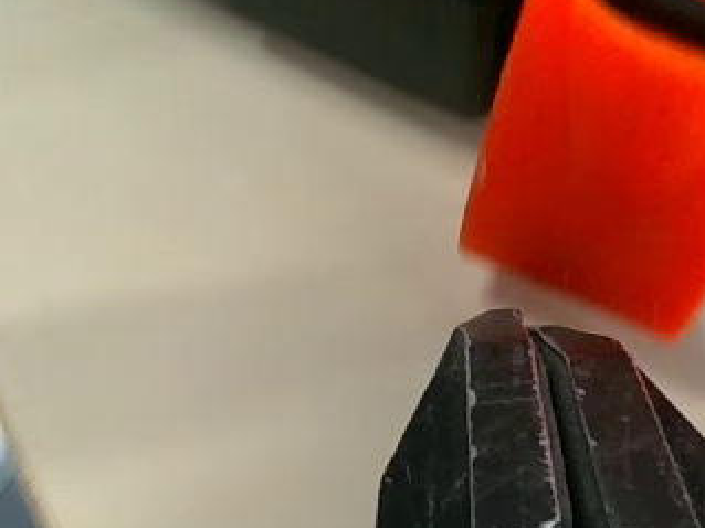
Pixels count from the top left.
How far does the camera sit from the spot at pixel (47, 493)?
10.0 cm
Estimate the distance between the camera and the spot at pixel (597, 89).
8.2 cm
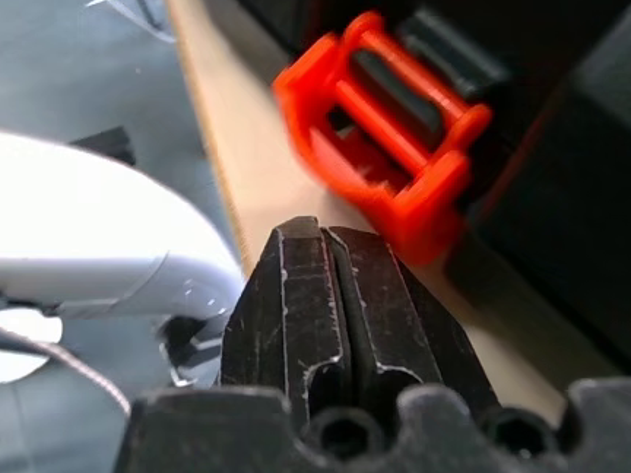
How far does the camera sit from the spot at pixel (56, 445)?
85.0 cm
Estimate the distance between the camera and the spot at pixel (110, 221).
33.5 cm
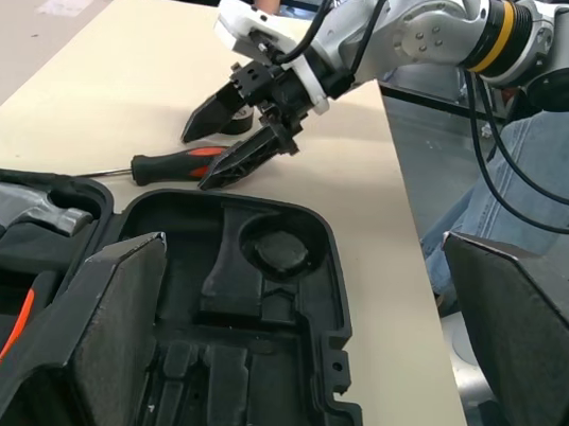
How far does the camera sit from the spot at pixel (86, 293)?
6.7 cm
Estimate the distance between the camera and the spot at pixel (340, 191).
36.3 cm
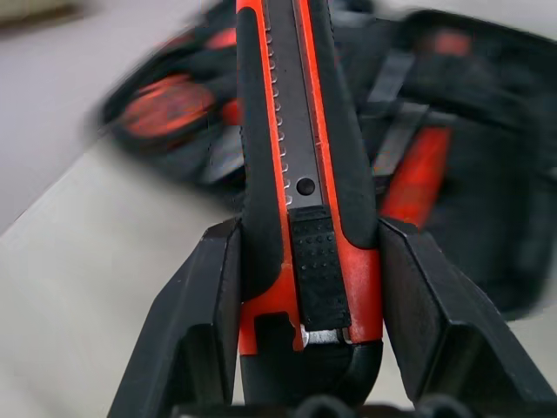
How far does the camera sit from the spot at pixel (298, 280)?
8.7 cm
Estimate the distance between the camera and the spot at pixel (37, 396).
16.5 cm
